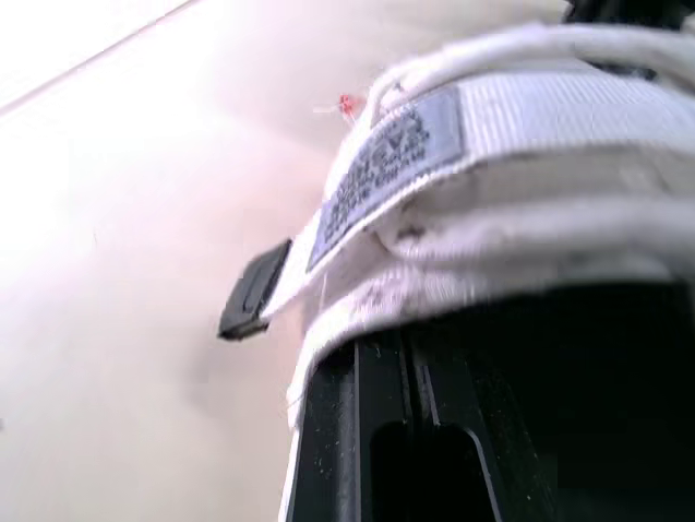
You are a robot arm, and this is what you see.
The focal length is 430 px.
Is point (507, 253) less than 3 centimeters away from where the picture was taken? No
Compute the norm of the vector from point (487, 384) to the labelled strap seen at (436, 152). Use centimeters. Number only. 3.6
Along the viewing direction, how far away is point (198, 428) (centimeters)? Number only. 11.3
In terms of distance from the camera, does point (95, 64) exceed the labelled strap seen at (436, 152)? Yes
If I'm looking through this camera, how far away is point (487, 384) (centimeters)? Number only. 6.4
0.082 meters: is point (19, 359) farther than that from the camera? Yes
